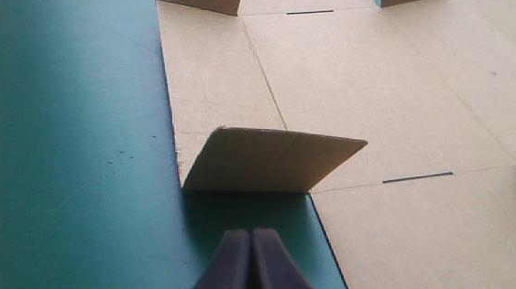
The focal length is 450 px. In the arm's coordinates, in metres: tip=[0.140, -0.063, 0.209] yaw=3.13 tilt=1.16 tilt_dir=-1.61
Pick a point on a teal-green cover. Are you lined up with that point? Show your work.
Teal-green cover: at (69, 176)
Where the gripper would land, going straight down: below the picture
Offset right in the picture ≈ -0.124 m
Offset up in the picture ≈ 0.161 m
Picture right, in the arm's axes = (cos(yaw), sin(yaw)) = (cos(3.13), sin(3.13)) = (-1.000, 0.012)
Picture up, in the arm's axes = (-sin(yaw), cos(yaw)) = (-0.012, -1.000)
Move = offset right · picture right + offset up · picture up = -0.124 · (-1.000, 0.012) + 0.161 · (-0.012, -1.000) = (0.122, -0.162) m
Goal = tip + move = (0.140, -0.063) + (0.122, -0.162) = (0.262, -0.225) m
Length of the move = √(0.122² + (-0.162)²) = 0.203 m
Lined up (within 0.02 m)? 0.203 ≥ 0.02, so no
